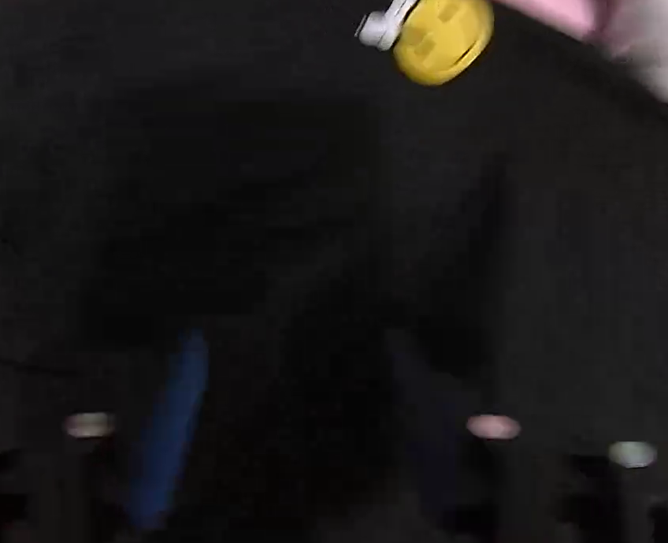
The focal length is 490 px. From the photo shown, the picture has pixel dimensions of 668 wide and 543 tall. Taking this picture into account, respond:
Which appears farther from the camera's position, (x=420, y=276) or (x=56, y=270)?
(x=420, y=276)

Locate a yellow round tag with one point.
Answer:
(443,34)

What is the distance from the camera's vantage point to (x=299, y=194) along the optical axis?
141 mm

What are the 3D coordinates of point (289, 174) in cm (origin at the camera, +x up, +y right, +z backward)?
(2.9, -1.3, -14.1)

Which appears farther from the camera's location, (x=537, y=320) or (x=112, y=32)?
(x=537, y=320)

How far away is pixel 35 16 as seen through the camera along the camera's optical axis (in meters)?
0.122

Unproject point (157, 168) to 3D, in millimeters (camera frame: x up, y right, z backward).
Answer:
(29, -51, -131)

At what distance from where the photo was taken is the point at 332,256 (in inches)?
5.54

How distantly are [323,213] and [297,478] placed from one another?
0.077m

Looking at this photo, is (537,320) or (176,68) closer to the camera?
(176,68)

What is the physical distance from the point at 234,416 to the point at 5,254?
7.9cm

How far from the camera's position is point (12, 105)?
0.119 meters

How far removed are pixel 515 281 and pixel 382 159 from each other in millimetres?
60

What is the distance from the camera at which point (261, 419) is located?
0.421 feet

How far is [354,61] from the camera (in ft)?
0.499

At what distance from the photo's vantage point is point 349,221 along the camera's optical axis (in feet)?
0.473

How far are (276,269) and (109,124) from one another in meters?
0.066

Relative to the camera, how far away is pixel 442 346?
0.144m
